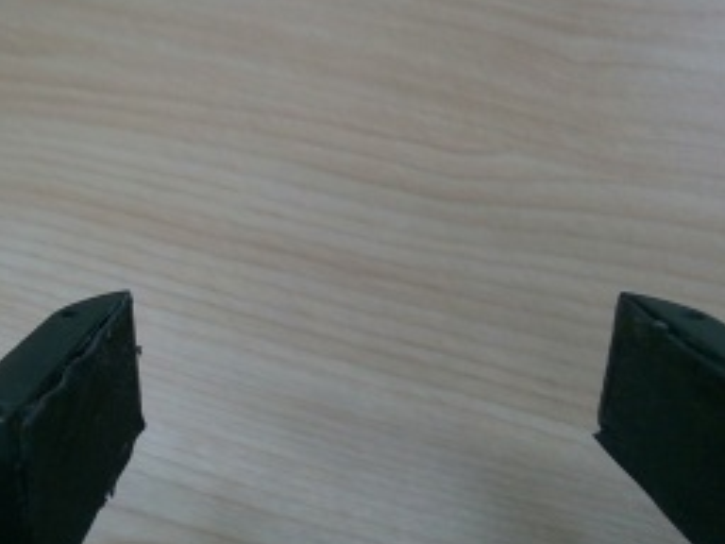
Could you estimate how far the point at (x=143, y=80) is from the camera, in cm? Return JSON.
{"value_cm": 20}
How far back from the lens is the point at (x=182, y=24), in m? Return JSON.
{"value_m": 0.22}
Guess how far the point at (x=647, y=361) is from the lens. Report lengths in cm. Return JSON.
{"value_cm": 9}
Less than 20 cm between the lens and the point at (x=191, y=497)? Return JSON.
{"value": true}
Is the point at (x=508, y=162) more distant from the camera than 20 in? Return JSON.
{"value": false}
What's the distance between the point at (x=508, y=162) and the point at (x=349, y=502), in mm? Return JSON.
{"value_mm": 103}
